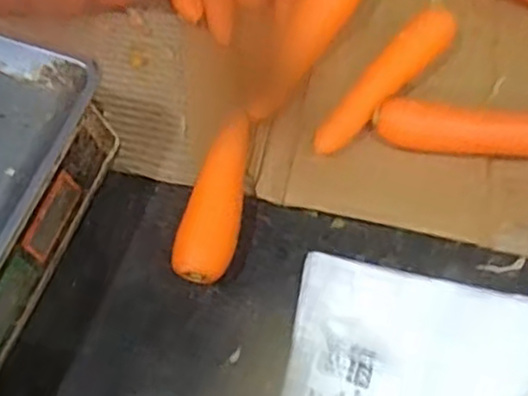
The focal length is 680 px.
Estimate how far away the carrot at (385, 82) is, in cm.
52.2
